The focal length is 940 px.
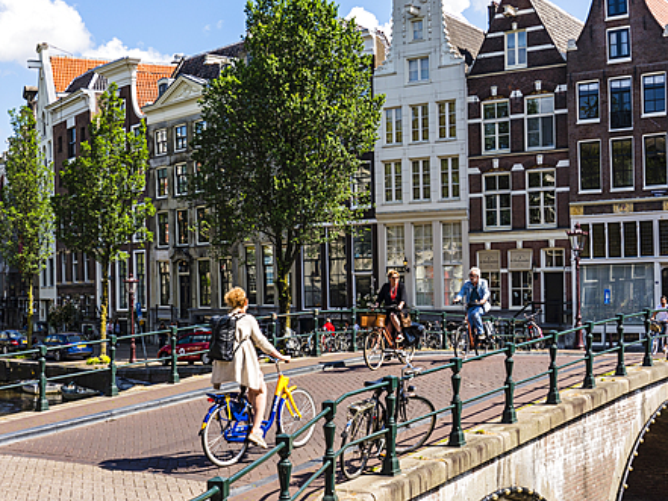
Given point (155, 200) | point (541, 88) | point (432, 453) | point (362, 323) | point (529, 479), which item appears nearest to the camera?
point (432, 453)

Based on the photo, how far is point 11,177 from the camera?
42173mm

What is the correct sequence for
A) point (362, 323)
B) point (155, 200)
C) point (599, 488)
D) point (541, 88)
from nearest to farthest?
point (599, 488), point (362, 323), point (541, 88), point (155, 200)

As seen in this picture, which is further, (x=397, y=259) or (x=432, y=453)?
(x=397, y=259)

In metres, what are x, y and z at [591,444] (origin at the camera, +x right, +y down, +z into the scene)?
(3.79, 2.86, 13.90)

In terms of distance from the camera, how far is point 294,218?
30.0 m

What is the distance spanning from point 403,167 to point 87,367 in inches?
578

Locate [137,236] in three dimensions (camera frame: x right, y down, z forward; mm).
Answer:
(-8135, -566, 38443)

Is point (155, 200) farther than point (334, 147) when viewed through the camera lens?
Yes

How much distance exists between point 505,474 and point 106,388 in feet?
28.4

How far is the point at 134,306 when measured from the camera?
44.3 meters

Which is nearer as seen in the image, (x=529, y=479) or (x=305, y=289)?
(x=529, y=479)

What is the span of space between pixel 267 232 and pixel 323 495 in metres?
23.8

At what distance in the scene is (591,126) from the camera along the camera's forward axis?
34085 millimetres

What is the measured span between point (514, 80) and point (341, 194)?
9560 mm

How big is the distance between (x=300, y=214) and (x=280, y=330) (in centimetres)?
459

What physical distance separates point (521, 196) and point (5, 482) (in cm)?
2767

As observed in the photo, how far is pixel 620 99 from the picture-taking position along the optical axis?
33657 mm

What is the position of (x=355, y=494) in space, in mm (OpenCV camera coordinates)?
(183, 2137, 8226)

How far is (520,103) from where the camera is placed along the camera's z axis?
116 ft

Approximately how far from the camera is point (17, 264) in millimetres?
44322

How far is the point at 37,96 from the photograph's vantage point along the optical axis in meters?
66.3

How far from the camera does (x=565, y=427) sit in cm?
1298
